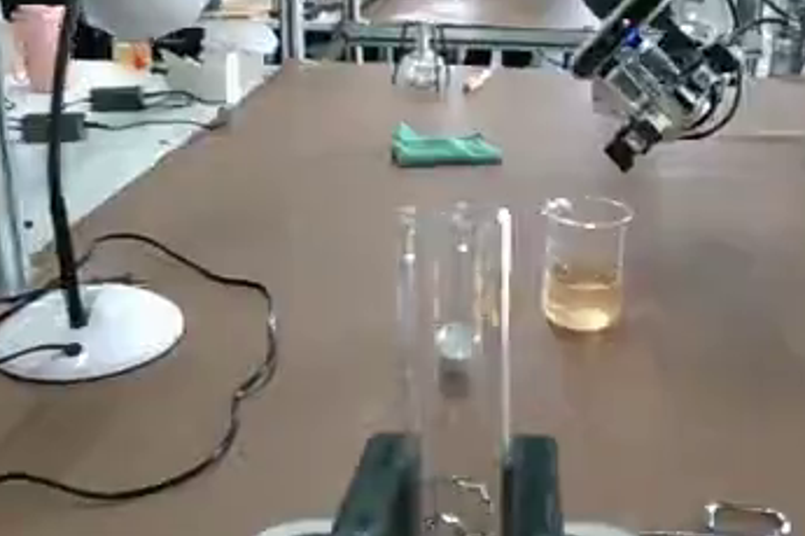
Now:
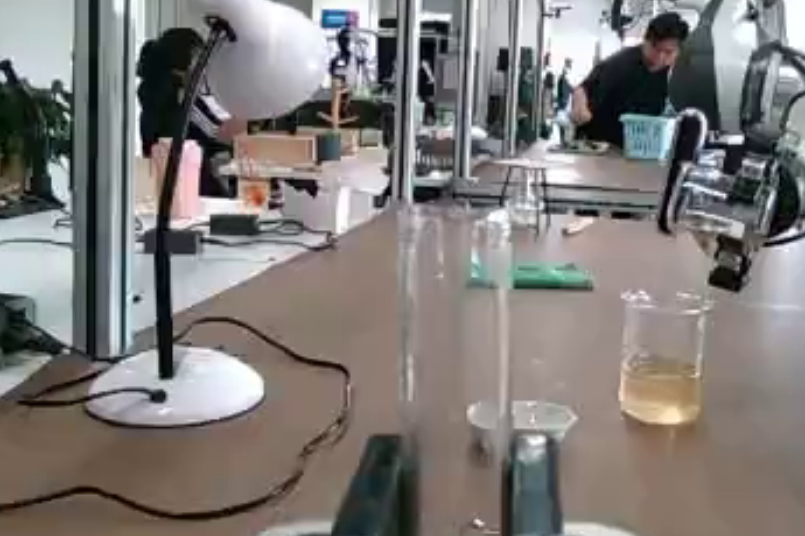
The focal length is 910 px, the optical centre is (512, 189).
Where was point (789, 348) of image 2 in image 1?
[692, 222]
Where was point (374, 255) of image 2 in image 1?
[273, 131]
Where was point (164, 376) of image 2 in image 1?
[75, 325]
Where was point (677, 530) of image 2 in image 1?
[608, 457]
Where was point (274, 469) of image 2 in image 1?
[208, 427]
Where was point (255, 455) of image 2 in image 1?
[185, 408]
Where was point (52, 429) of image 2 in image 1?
out of view
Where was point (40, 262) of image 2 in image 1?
out of view
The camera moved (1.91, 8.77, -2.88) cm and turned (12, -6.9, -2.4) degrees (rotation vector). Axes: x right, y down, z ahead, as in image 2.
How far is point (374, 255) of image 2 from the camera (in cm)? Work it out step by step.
Same point in image 1: (273, 131)
Lens distortion: small
With the camera's turn undone = (273, 131) rotated by (-12, 6.9, 2.4) degrees = (385, 314)
Parallax in y = 314 - 255 = 59 px
Pixels from centre = 314 - 189 = 125 px
Depth = (focal length * move down - pixels from centre * move ahead) / parallax = (910 * 8.77 - 125 * (-2.88)) / 59 = (7980.7 - (-360)) / 59 = 8340.7 / 59 = 141.4 cm
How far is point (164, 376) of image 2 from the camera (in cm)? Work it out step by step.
Same point in image 1: (75, 325)
Lens distortion: small
With the camera's turn undone = (75, 325) rotated by (-12, 6.9, 2.4) degrees = (176, 500)
Parallax in y = 500 - 376 = 124 px
Pixels from centre = 500 - 189 = 311 px
Depth = (focal length * move down - pixels from centre * move ahead) / parallax = (910 * 8.77 - 311 * (-2.88)) / 124 = (7980.7 - (-895.68)) / 124 = 8876.38 / 124 = 71.6 cm
